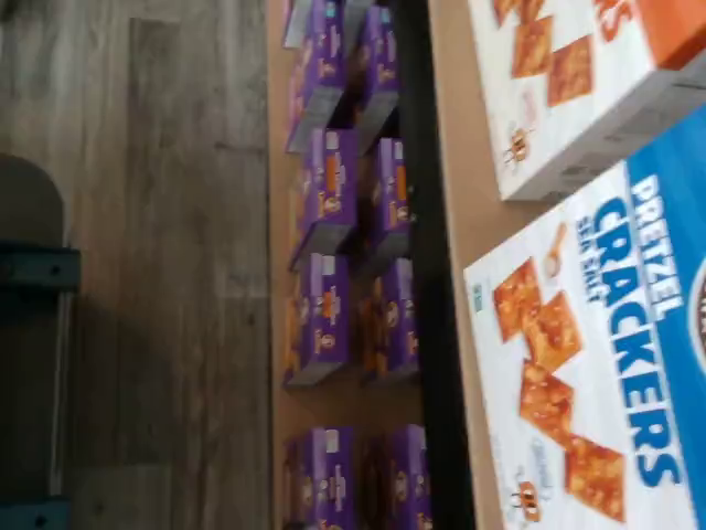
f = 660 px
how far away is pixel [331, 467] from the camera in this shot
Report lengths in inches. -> 30.0 in
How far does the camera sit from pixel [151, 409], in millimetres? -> 986 mm
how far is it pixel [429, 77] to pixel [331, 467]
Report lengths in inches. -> 19.1 in
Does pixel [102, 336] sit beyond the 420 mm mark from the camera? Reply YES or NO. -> YES
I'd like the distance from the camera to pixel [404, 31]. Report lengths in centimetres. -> 45.8 cm
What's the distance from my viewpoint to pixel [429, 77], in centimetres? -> 42.7 cm
